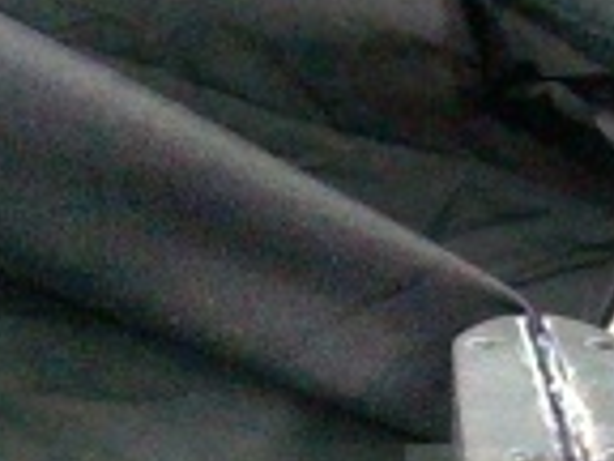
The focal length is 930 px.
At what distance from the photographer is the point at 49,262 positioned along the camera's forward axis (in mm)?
174

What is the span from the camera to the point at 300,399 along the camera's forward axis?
0.181 m

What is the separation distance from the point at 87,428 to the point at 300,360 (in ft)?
0.130

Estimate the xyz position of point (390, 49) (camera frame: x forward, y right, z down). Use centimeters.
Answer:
(26.4, 2.4, -5.0)

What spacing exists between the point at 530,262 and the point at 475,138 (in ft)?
0.138

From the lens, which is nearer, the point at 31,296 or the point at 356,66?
the point at 31,296

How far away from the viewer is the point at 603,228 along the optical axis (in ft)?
0.771

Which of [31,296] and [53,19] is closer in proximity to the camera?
[31,296]

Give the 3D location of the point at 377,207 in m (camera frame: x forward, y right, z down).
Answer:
(0.222, 0.017, -0.005)

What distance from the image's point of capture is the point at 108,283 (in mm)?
174

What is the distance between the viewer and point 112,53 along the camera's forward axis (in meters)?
0.237

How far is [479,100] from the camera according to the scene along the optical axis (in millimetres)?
260

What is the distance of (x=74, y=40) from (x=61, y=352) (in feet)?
0.294

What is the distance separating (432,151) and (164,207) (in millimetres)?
94

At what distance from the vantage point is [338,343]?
17.1cm

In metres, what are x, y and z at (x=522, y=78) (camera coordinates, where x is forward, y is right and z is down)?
(0.265, 0.062, -0.043)

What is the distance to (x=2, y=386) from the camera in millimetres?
173

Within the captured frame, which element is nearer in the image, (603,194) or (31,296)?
(31,296)

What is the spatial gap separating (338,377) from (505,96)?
12.1 centimetres

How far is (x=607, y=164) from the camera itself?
0.827ft
